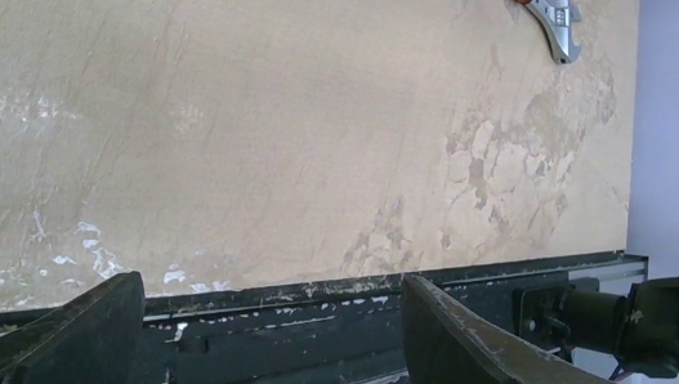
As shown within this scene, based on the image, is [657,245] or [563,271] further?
[657,245]

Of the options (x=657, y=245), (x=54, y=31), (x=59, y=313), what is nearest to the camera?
(x=59, y=313)

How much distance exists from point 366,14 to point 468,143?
0.534ft

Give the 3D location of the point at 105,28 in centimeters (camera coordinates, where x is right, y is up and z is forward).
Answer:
(-11.6, 8.1, 26.6)

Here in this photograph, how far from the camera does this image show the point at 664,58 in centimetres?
83.5

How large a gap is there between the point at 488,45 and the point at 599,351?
323 mm

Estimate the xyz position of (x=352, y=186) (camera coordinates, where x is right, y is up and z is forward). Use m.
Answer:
(0.008, 0.004, 0.399)

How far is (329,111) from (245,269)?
122 millimetres

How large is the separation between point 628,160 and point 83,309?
825 mm

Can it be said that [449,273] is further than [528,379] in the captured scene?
Yes

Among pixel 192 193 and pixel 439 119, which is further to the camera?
pixel 439 119

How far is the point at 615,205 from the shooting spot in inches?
30.22

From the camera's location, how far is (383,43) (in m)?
0.42

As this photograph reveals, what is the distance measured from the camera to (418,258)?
1.505 ft

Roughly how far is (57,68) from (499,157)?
410 millimetres

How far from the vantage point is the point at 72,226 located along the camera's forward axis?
0.26 m

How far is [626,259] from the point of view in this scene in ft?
2.66

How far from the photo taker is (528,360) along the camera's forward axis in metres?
0.09

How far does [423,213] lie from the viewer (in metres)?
0.46

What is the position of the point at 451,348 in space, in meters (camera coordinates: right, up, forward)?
(0.020, -0.028, 0.102)

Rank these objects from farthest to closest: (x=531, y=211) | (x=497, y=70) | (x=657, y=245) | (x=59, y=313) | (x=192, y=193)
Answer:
(x=657, y=245) → (x=531, y=211) → (x=497, y=70) → (x=192, y=193) → (x=59, y=313)

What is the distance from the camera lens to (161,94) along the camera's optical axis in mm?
289

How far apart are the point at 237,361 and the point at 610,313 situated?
1.331 ft
